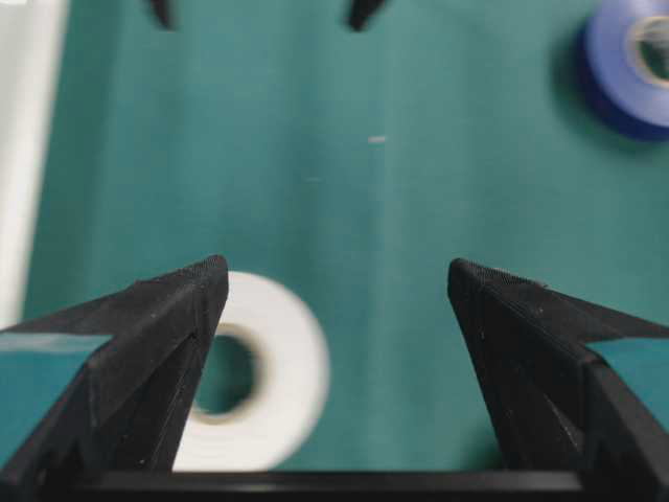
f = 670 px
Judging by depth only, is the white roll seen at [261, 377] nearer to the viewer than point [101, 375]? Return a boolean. false
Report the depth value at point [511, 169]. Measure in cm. 29.9 centimeters
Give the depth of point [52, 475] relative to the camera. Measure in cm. 8.7 centimeters
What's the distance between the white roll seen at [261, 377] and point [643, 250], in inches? 7.2 inches
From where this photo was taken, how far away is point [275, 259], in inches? 10.7 inches
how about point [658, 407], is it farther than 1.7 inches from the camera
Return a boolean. true
